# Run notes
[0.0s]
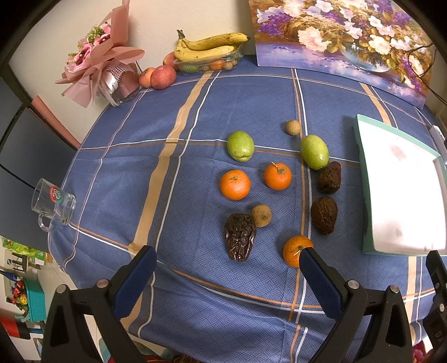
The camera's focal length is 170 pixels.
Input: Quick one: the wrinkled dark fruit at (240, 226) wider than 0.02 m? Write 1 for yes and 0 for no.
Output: 1
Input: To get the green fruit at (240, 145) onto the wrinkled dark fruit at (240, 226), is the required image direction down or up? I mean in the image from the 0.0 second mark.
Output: Down
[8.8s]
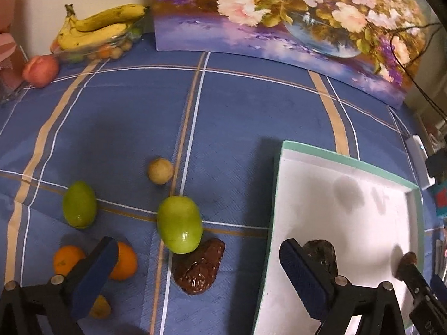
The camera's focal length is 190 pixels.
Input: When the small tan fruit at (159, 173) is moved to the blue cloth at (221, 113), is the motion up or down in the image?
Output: Up
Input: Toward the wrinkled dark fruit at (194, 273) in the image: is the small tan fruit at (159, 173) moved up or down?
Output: Down
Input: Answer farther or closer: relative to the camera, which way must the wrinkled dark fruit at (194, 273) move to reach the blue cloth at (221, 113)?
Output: Farther
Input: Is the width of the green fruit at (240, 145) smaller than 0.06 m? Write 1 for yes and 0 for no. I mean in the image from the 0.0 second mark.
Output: 1
